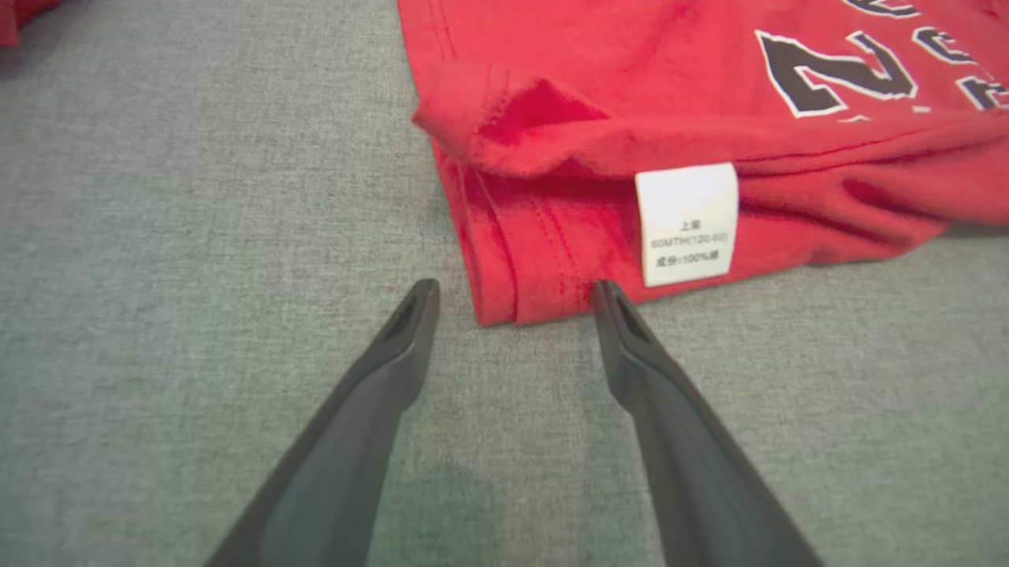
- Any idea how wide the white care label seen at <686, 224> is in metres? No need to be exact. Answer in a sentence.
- The white care label seen at <686, 224> measures 0.03m across.
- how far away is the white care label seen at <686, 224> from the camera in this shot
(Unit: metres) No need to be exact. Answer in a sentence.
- The white care label seen at <686, 224> lies at roughly 0.10m from the camera.
